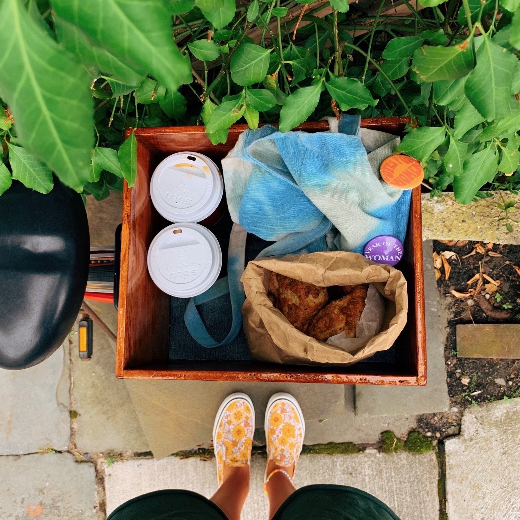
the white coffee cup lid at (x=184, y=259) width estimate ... 0.100m.
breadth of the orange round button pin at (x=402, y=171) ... 0.056m.
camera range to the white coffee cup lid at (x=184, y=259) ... 0.827m.
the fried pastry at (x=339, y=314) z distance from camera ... 0.811m.
